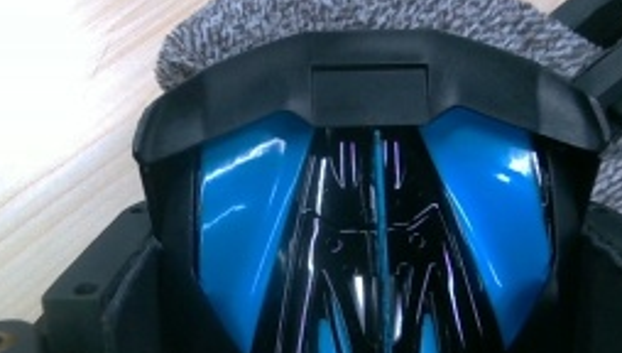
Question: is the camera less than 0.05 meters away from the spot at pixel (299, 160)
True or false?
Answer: False.

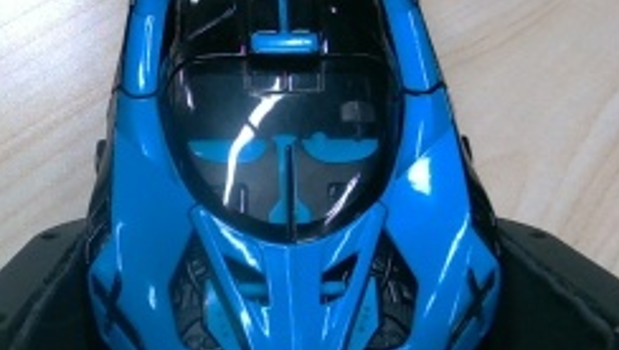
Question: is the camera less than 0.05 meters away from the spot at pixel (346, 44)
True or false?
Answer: False.

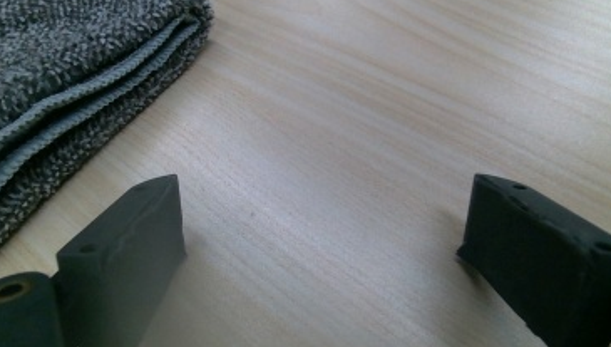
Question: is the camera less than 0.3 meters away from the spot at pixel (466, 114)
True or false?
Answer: True.

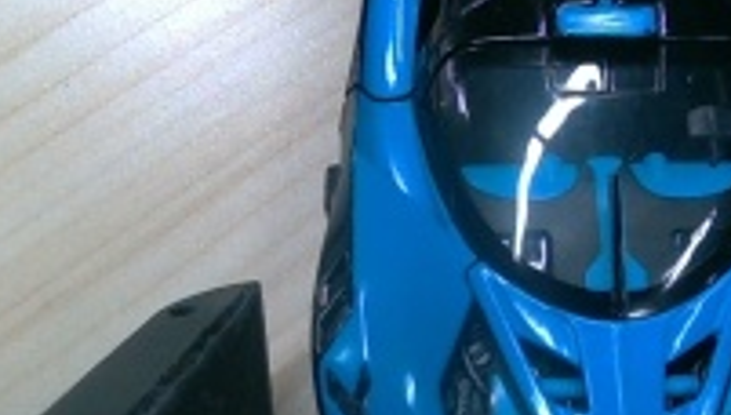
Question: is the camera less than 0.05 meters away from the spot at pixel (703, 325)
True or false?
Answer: False.

